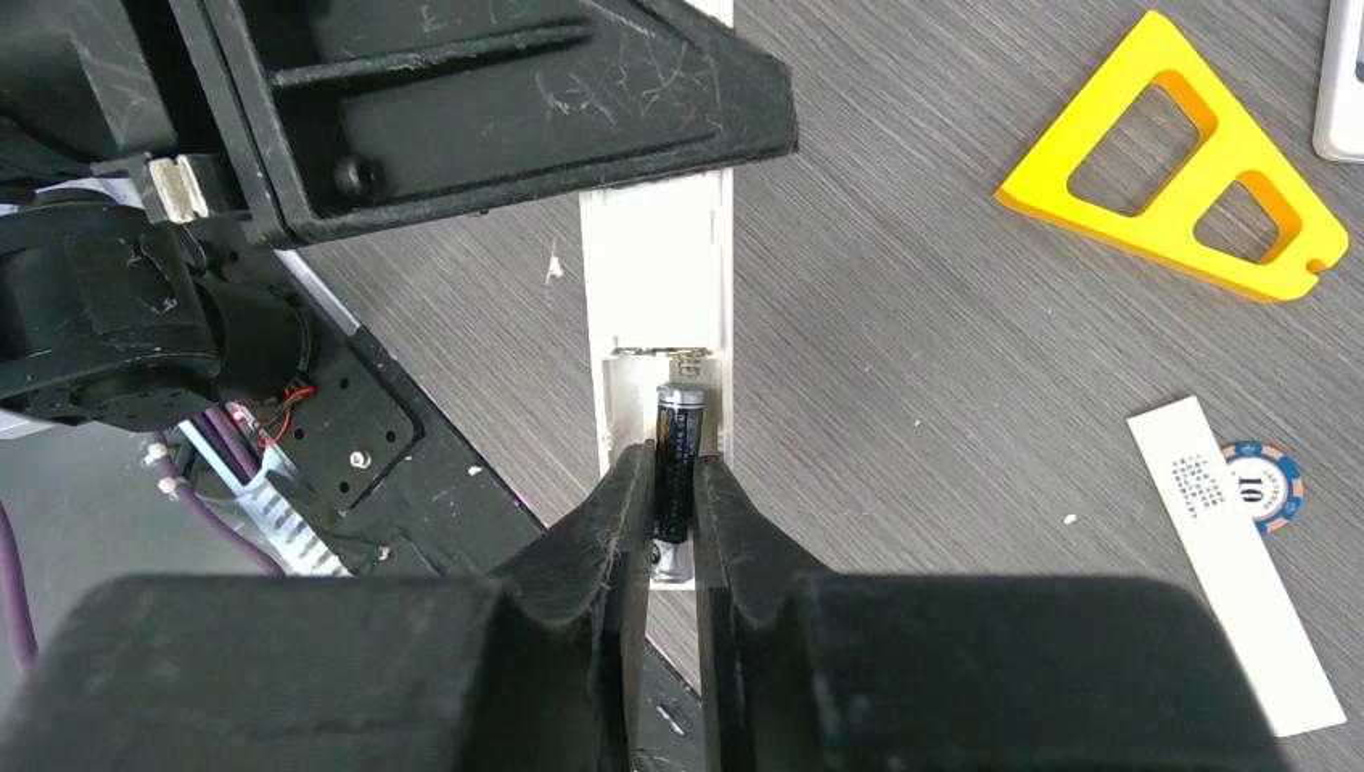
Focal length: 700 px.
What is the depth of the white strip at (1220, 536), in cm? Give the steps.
Physical span ≈ 15.3 cm
Edges: (1161, 407), (1308, 730)
Span in the image = √((1308 - 1161)² + (730 - 407)²) = 355 px
Distance from the camera = focal length × physical span / span in the image = 700 × 15.3 / 355 = 30.2 cm
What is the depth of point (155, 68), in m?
0.10
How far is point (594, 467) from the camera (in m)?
0.36
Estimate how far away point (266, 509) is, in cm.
39.6
